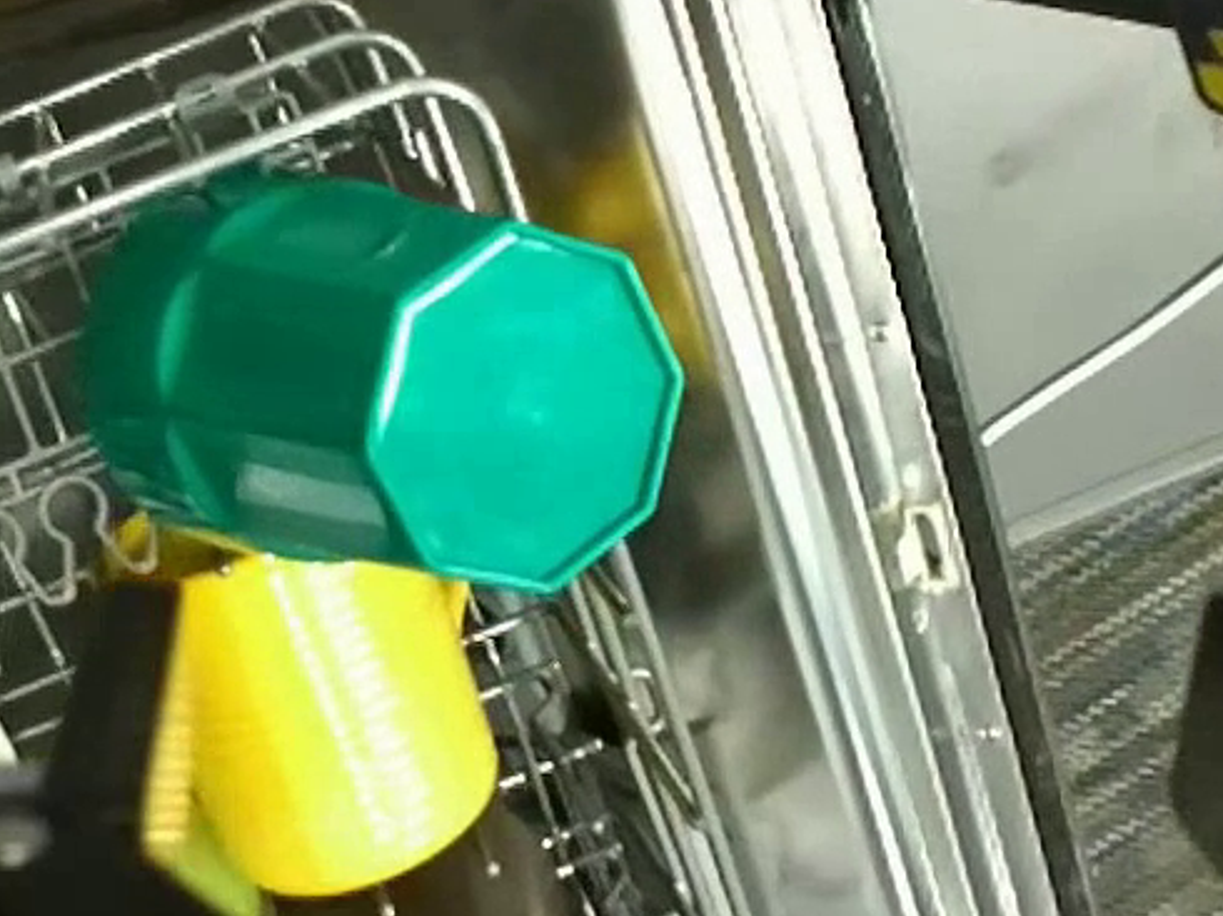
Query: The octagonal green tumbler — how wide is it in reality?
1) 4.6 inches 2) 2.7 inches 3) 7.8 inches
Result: 2
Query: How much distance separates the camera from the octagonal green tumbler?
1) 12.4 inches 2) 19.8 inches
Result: 1
